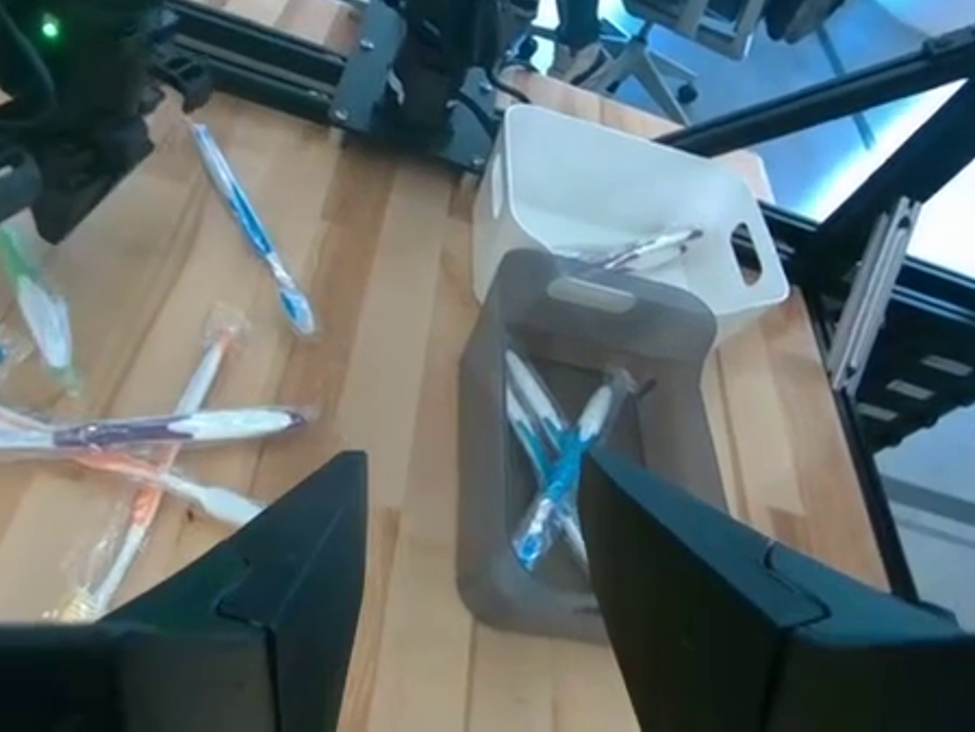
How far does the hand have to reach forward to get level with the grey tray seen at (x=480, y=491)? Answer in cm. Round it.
around 21 cm
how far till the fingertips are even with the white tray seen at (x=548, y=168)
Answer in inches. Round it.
around 17 in
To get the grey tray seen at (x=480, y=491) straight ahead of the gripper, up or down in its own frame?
down
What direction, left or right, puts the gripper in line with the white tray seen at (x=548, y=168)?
right
